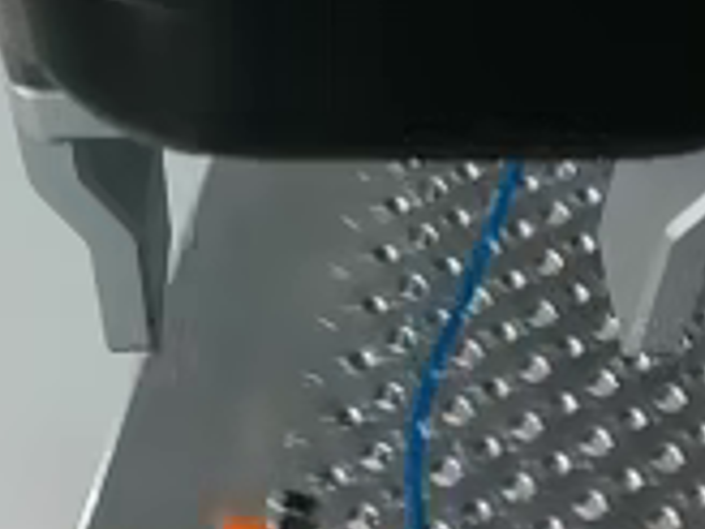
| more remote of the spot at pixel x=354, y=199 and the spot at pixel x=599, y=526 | the spot at pixel x=354, y=199 |
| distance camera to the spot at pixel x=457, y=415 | 14.8 inches |
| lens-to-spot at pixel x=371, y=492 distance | 14.2 inches |
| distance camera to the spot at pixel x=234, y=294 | 15.5 inches |
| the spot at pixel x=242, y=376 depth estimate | 14.8 inches |
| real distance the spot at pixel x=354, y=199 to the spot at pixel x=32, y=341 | 4.4 inches |
